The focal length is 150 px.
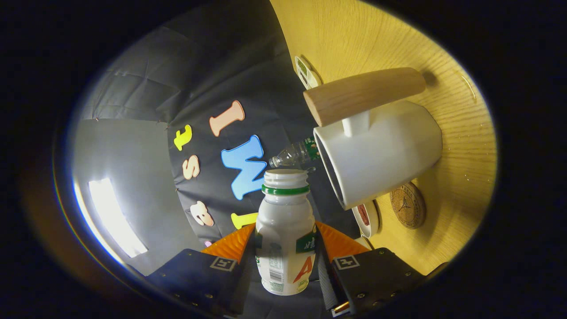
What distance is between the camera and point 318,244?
10.2 cm

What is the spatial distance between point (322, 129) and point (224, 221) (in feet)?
3.302

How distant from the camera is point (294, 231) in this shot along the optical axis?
3.76 inches

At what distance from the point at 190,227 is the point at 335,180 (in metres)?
1.412

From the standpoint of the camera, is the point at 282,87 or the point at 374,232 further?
the point at 282,87

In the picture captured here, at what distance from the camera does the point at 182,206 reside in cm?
99.1

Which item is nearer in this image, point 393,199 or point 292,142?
point 393,199

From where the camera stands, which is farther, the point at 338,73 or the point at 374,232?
the point at 374,232

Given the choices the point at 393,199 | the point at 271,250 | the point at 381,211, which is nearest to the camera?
the point at 271,250

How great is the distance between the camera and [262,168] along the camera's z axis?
0.794m

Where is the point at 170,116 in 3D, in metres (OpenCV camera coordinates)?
(-1.056, -0.499, 0.915)

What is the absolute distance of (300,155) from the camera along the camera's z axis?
31.5cm

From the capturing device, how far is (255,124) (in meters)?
0.812

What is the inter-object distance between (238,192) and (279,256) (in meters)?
0.797

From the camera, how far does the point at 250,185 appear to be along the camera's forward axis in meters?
0.808

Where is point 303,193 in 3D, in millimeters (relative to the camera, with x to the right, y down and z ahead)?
(11, 24, 102)

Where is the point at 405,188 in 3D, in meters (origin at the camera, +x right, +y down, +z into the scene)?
(0.137, 0.031, 0.126)

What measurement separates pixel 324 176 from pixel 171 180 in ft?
4.406

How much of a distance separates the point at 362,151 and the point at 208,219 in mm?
1148

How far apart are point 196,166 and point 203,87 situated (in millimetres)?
708

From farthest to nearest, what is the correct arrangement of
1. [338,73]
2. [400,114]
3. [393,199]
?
1. [338,73]
2. [393,199]
3. [400,114]

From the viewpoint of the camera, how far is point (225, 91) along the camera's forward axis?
2.755 ft

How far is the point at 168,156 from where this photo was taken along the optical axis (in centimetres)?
107.3
